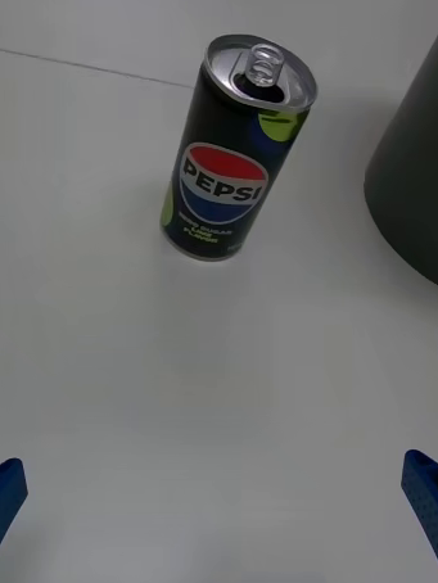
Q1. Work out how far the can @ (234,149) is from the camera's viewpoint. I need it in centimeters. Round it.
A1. Close to 23 centimeters.

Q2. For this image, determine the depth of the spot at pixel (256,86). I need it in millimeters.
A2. Looks like 225 millimeters.

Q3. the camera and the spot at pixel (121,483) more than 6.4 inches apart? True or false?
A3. True.

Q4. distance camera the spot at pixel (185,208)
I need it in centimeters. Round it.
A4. Roughly 27 centimeters from the viewpoint.

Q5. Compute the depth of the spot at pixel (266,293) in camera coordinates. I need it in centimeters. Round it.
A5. Somewhere near 30 centimeters.

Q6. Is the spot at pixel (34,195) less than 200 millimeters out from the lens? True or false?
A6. False.

